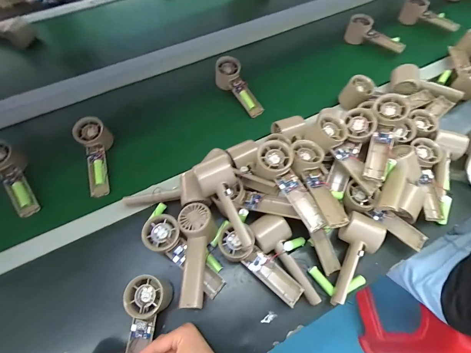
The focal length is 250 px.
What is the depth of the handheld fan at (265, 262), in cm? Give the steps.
Endpoints: (219, 234), (299, 298)
Real size ≈ 17.0 cm
Size in pixels = √((299 − 219)² + (298 − 234)²) = 102 px
Depth = focal length × real size ÷ size in pixels = 250 × 17.0 ÷ 102 = 41.7 cm
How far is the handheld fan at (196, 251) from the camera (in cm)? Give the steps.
Endpoints: (196, 201), (198, 308)
Real size ≈ 17.4 cm
Size in pixels = √((198 − 196)² + (308 − 201)²) = 107 px
Depth = focal length × real size ÷ size in pixels = 250 × 17.4 ÷ 107 = 40.7 cm
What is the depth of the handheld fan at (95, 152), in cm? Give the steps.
Endpoints: (86, 116), (109, 193)
Real size ≈ 16.7 cm
Size in pixels = √((109 − 86)² + (193 − 116)²) = 80 px
Depth = focal length × real size ÷ size in pixels = 250 × 16.7 ÷ 80 = 52.2 cm
